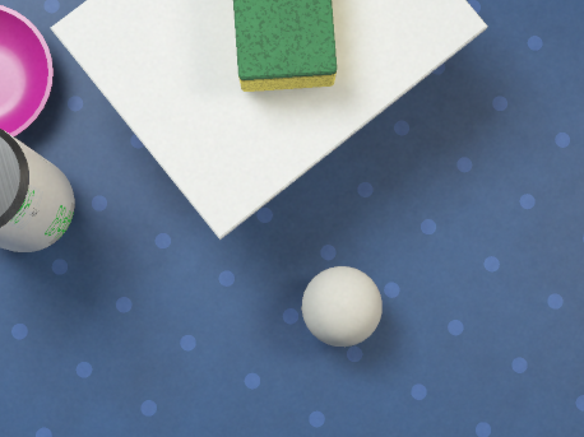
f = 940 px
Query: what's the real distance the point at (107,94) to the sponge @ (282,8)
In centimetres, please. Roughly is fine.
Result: 12 centimeters
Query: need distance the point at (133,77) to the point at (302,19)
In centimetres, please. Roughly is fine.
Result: 11 centimeters
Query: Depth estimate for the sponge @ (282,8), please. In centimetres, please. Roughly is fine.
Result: 55 centimeters
